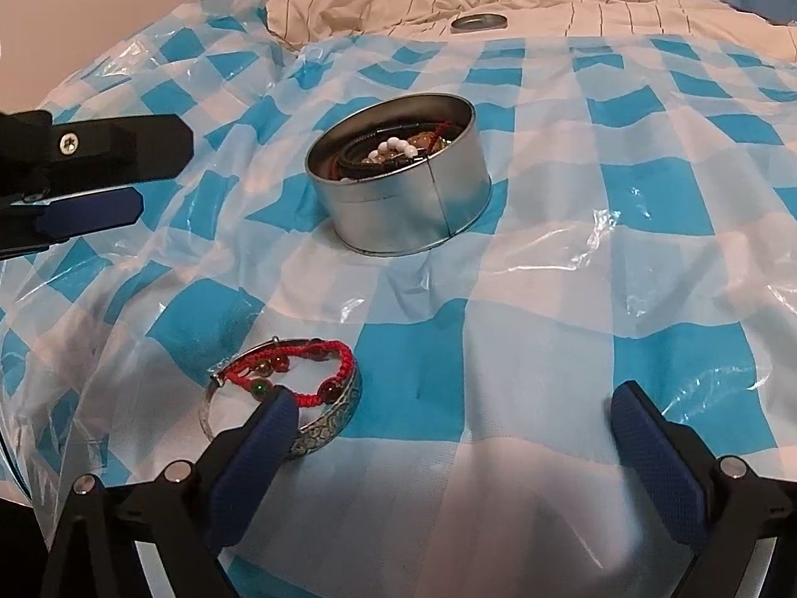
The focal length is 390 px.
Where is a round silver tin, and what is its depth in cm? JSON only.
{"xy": [403, 211], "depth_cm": 18.2}
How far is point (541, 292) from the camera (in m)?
0.152
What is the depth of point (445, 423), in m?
0.118
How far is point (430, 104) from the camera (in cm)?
23.0
